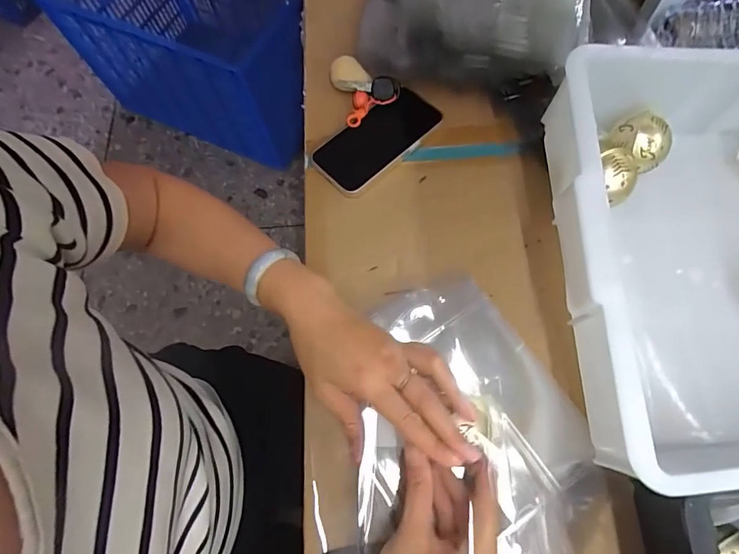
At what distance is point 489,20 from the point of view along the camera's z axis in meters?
0.384

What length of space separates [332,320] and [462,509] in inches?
7.08

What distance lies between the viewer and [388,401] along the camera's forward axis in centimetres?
30.8

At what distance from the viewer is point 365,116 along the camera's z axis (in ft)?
1.582

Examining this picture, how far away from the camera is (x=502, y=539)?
1.092 ft

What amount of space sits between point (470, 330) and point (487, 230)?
0.372ft

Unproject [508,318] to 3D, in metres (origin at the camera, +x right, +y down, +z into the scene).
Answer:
(0.142, 0.042, 0.425)

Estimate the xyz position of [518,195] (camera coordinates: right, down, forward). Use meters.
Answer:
(0.158, -0.085, 0.439)

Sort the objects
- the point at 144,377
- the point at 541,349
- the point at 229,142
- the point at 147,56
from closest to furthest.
the point at 144,377
the point at 541,349
the point at 147,56
the point at 229,142

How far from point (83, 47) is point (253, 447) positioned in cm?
127.8

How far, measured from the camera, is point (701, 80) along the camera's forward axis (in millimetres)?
362

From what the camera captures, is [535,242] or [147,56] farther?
[147,56]

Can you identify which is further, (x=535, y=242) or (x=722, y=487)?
(x=535, y=242)

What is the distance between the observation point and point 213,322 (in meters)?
1.234

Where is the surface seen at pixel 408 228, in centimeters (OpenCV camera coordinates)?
(4.2, -5.1, 44.7)

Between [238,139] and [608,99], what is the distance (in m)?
1.127

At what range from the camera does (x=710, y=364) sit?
0.359m

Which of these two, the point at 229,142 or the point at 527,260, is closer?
the point at 527,260

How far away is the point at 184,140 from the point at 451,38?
1.291 m

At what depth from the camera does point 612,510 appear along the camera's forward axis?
0.336 metres

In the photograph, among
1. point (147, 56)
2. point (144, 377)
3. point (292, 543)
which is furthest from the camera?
point (147, 56)

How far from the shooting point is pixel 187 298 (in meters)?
1.249

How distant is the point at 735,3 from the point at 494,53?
0.295m
